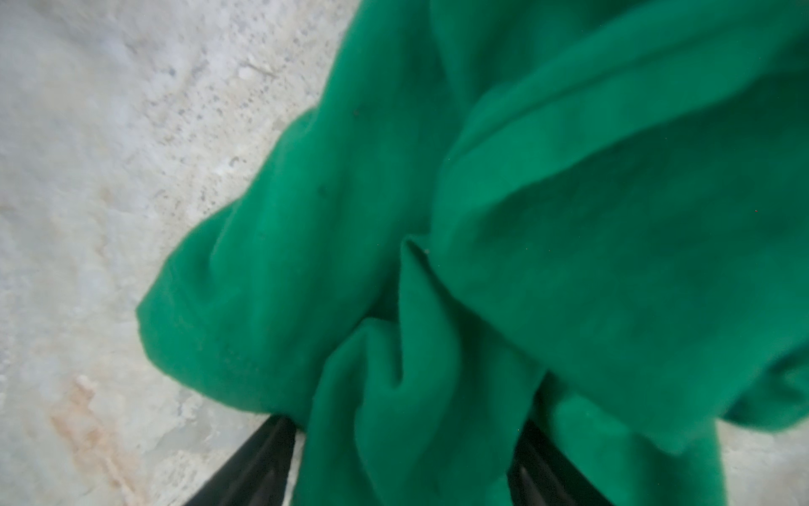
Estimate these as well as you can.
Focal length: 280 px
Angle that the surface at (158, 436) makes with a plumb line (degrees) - 90°
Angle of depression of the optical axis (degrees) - 84°
